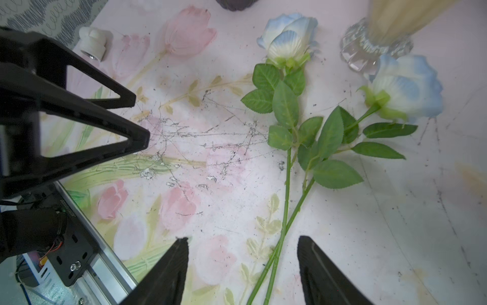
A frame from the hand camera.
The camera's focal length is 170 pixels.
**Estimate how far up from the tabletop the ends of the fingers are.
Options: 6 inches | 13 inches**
6 inches

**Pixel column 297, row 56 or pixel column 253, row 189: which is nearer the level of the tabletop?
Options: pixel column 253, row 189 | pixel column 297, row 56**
pixel column 253, row 189

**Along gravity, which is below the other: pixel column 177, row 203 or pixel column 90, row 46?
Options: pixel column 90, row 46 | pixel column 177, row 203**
pixel column 177, row 203

